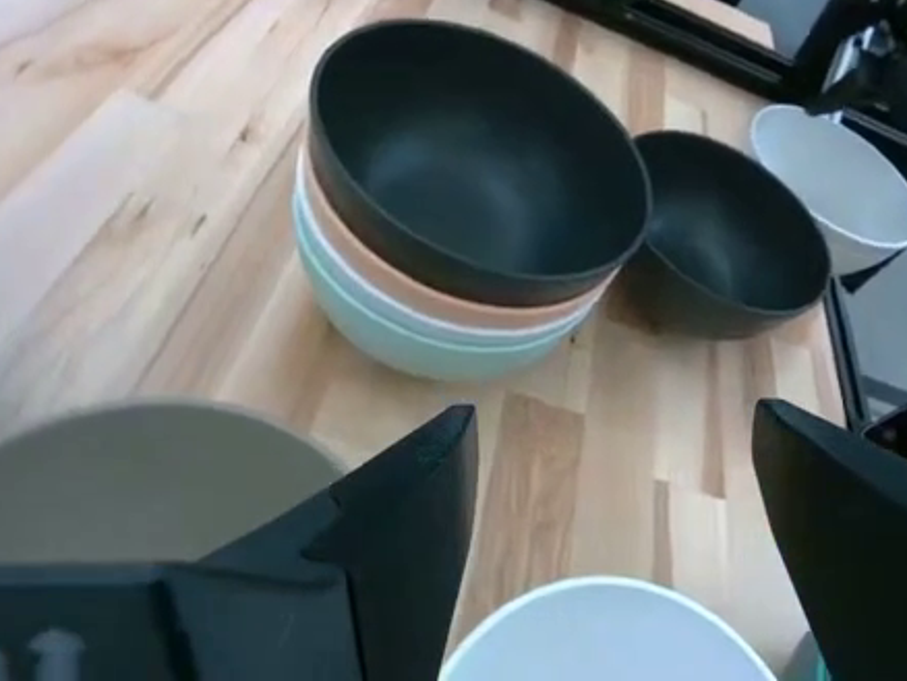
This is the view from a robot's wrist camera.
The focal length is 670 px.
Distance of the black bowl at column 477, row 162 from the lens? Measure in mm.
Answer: 350 mm.
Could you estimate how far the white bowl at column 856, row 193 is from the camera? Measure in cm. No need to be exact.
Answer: 56 cm.
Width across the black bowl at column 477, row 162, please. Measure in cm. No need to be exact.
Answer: 15 cm.
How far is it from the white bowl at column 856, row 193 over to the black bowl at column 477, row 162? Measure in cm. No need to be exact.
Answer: 36 cm.
